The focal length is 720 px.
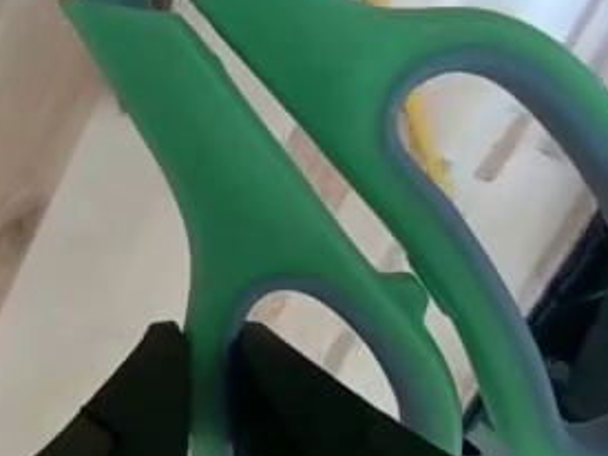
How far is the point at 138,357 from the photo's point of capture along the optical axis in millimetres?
89

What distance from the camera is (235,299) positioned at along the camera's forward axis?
0.10 m

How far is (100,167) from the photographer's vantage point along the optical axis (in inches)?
10.17

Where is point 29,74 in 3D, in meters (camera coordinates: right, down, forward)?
(-0.091, -0.052, 0.227)

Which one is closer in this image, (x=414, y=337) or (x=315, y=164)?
(x=414, y=337)

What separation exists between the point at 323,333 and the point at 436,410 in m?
0.27

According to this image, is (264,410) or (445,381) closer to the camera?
(264,410)

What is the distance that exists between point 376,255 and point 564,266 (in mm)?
156

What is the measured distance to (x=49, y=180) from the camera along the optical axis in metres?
0.25

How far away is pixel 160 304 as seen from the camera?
0.996ft

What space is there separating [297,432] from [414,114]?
0.922 feet

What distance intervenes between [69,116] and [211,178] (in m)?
0.17

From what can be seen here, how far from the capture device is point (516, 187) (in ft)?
1.35

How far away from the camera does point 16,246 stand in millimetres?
251

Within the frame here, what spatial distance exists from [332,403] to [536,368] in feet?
0.12

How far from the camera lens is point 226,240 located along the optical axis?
0.313ft

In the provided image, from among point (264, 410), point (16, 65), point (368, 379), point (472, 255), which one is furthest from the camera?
point (368, 379)

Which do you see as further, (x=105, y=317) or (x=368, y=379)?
(x=368, y=379)

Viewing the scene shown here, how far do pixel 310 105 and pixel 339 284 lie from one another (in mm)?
24

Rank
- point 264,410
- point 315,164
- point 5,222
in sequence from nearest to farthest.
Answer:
point 264,410 < point 5,222 < point 315,164

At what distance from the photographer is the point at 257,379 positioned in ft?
0.28

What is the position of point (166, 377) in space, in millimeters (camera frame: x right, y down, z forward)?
(-16, 18, 82)

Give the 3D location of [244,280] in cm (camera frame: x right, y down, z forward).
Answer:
(-0.8, 0.7, 9.7)
